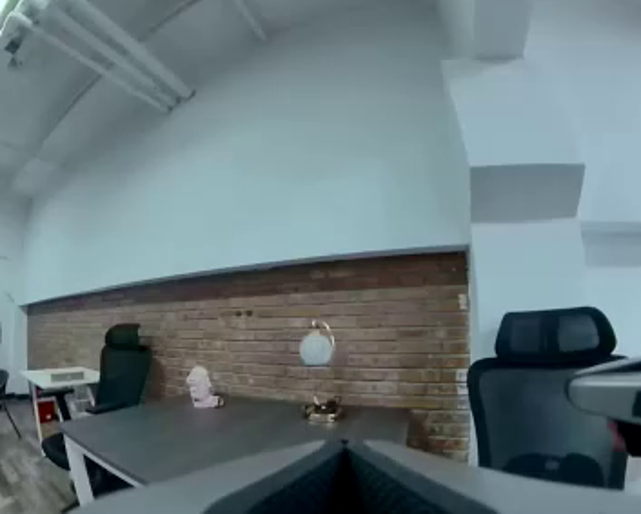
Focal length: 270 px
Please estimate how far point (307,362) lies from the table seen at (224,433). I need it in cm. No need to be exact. 41
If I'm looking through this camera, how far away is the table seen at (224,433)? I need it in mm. 794
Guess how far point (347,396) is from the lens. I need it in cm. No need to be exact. 110
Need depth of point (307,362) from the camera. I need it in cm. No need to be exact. 103
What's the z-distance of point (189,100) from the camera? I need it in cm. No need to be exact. 190
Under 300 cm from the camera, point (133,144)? yep
